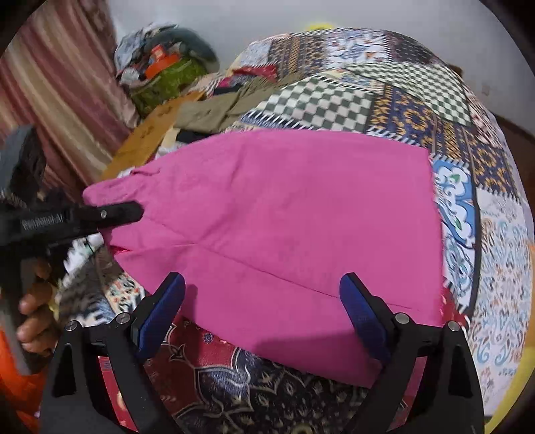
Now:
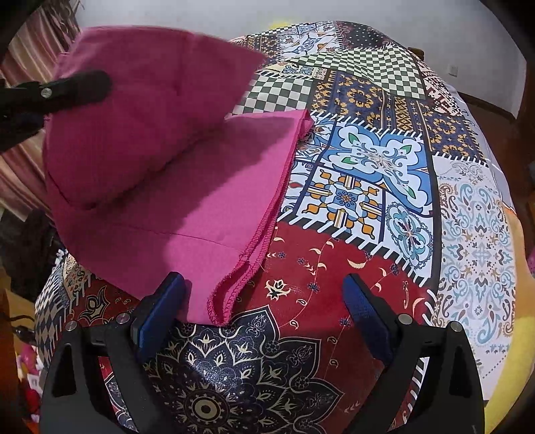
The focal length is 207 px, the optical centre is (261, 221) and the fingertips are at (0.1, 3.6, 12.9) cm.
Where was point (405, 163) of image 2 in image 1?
[454, 192]
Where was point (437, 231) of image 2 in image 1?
[477, 264]
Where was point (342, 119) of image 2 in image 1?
[400, 139]
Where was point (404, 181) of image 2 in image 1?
[452, 212]
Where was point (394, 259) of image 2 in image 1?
[450, 289]
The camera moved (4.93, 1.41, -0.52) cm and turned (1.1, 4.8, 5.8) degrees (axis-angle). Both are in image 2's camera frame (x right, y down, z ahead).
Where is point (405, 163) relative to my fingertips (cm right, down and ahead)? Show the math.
Same point in image 1: (454, 192)
Lens distortion: too large to triangulate
Depth ~ 20.1 cm
Right of the camera ~ 17.7 cm
Down from the camera ~ -7.1 cm
Offset = (right, down, depth) - fingertips = (17.7, -7.1, 20.1) - (0.1, 3.6, 12.9) = (17.6, -10.7, 7.2) cm
Would closing now pinch that exact spot? no
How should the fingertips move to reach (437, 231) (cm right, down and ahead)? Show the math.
Same point in image 1: (477, 264)
Lens distortion: too large to triangulate
Depth ~ 13.9 cm
Right of the camera ~ 16.2 cm
Down from the camera ~ 1.0 cm
Offset = (right, down, depth) - fingertips = (16.2, 1.0, 13.9) - (0.1, 3.6, 12.9) = (16.1, -2.6, 1.0) cm
Would closing now pinch that exact spot? no
